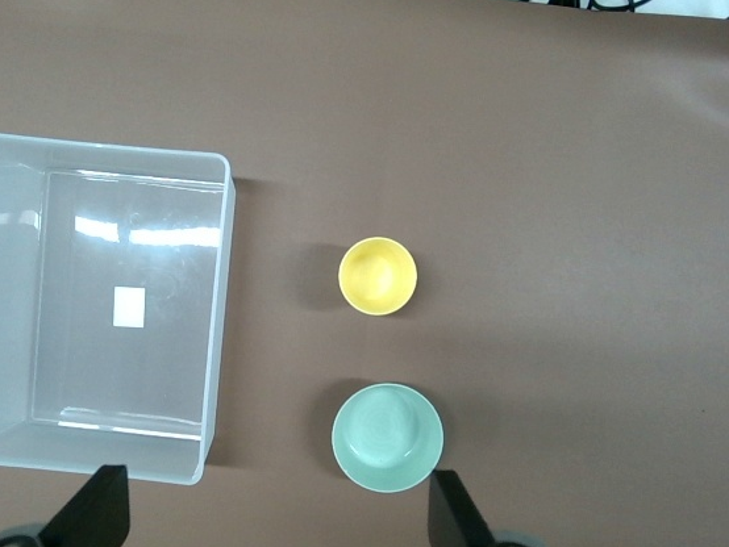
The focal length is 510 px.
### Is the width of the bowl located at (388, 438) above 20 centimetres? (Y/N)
N

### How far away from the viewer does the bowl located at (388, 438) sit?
It's 0.59 metres away.

